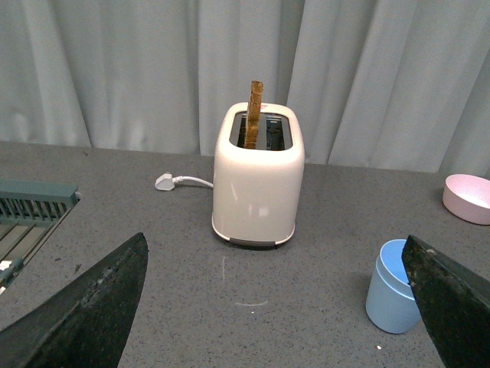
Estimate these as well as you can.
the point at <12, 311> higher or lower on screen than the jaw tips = lower
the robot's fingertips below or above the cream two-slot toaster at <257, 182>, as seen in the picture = below
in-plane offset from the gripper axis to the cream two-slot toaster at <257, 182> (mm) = right 8, down 135
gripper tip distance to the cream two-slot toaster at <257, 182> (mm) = 319
